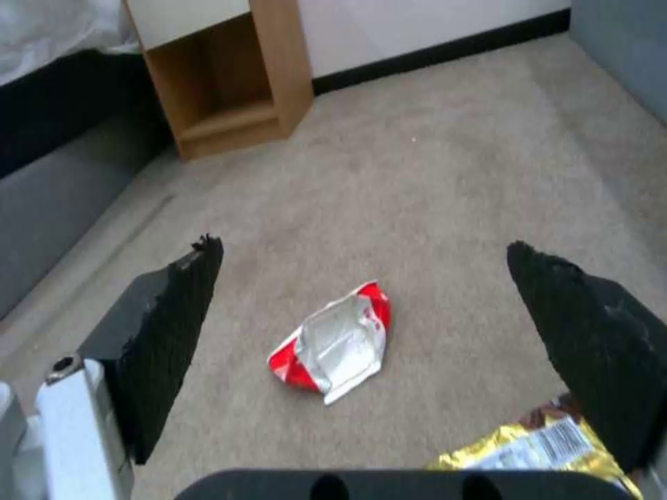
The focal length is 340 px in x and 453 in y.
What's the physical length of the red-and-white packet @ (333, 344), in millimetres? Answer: 137 mm
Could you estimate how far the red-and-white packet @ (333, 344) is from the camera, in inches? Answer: 15.1 in
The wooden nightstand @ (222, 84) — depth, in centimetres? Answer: 131.3 cm
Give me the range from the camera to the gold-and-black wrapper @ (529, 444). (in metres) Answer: 0.284 m
